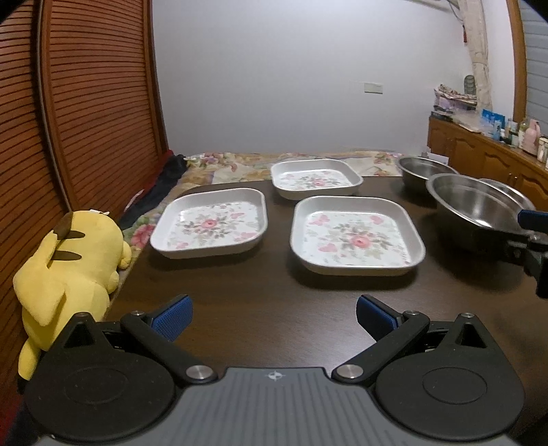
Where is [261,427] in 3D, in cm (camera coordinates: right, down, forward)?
(-0.3, 3.9, 4.3)

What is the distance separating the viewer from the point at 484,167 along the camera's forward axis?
1.276 m

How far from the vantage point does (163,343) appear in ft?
0.241

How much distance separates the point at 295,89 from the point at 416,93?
1.115m

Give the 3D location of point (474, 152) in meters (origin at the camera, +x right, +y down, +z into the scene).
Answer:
(1.413, -0.632, 1.364)

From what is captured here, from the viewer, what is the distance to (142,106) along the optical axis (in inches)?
39.71

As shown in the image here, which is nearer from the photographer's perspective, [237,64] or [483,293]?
[483,293]

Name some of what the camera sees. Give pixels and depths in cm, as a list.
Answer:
- dark wooden table [260,308]: 23.1 cm
- wooden sideboard [486,157]: 123.5 cm
- yellow plush toy [69,263]: 47.5 cm

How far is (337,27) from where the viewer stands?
5.054 feet

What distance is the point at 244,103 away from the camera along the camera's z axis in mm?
1951

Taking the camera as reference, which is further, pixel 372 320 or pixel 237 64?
pixel 237 64

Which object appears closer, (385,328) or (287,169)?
(385,328)

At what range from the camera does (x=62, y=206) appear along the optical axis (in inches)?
23.44

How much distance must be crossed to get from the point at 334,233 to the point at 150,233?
0.671 meters

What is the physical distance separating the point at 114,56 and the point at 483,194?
1.287 m

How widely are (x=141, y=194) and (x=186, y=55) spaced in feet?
5.074

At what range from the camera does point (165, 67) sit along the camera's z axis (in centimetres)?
172.2

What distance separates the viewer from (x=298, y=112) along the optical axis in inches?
78.36
